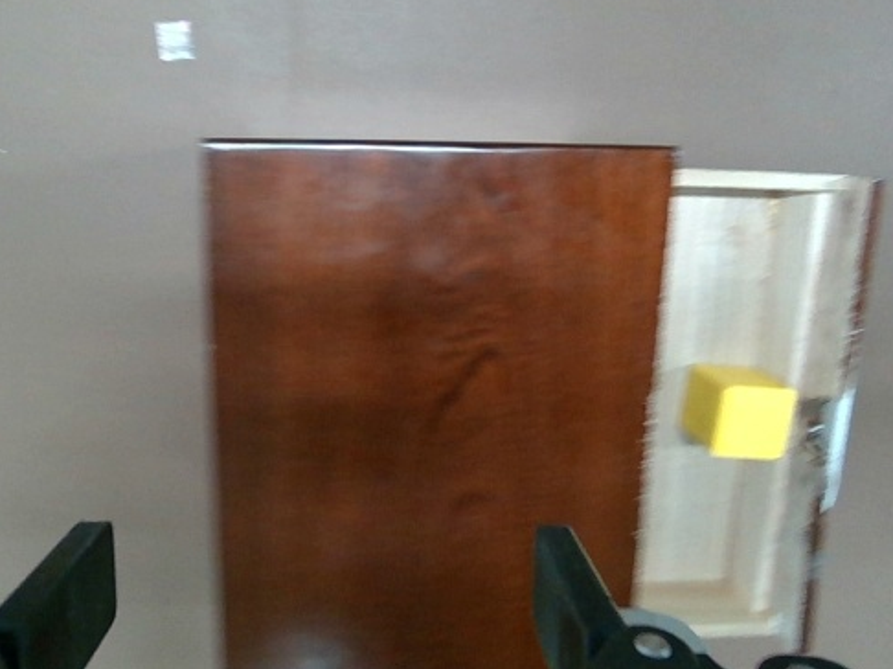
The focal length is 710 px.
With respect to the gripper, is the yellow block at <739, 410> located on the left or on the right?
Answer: Right.
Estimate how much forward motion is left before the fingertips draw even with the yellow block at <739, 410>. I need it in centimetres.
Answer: Roughly 29.4 centimetres.
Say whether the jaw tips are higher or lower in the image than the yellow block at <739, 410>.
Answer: Lower.
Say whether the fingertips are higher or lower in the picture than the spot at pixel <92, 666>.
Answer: Higher.
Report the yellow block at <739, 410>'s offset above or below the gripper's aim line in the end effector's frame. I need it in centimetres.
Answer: Down: 5.4 centimetres.
